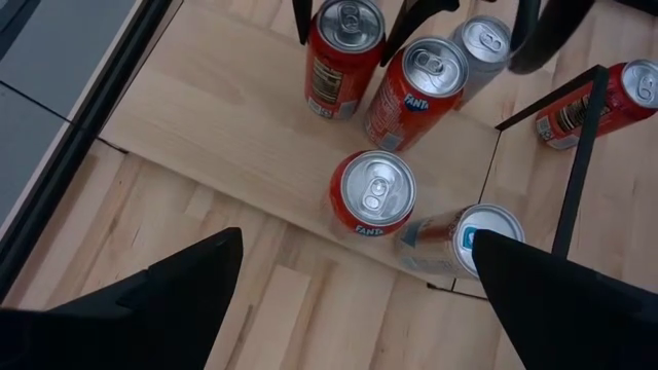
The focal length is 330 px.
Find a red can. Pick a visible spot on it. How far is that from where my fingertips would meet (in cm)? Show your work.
Where the fingertips would meet: at (362, 246), depth ≈ 11.0 cm
Red can: at (345, 35), depth ≈ 26.4 cm
Ahead = object depth - fingertip depth = 26.4 - 11.0 = 15.4 cm
Right of the fingertips ≈ 0.2 cm
Down from the fingertips ≈ -14.0 cm
Total distance = sqrt(ahead^2 + right^2 + down^2) = sqrt(15.4^2 + 0.2^2 + (-14.0)^2) = 20.8 cm
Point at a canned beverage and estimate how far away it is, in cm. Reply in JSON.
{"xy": [418, 93], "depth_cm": 26.1}
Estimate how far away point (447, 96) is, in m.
0.260
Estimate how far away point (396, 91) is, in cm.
27.6
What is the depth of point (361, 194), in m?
0.234
